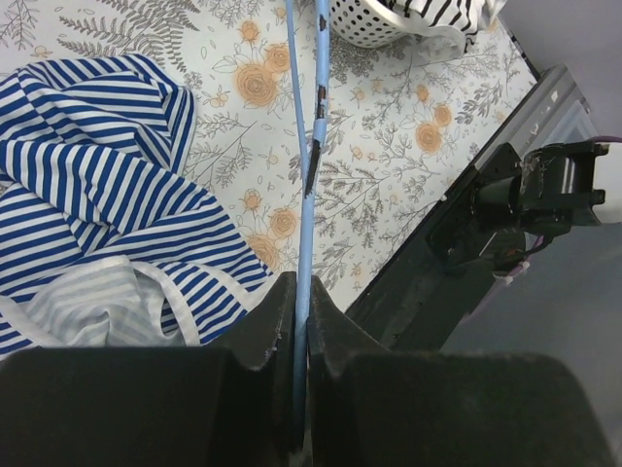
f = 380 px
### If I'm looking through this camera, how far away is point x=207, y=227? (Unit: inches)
12.0 inches

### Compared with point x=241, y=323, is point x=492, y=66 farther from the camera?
yep

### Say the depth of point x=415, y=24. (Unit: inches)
13.7 inches

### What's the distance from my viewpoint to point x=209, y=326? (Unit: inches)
11.7 inches

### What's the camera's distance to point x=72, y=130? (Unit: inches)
10.7 inches

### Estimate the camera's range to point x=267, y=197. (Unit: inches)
14.9 inches

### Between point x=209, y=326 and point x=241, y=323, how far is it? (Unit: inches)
8.5 inches

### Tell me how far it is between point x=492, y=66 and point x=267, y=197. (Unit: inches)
15.1 inches

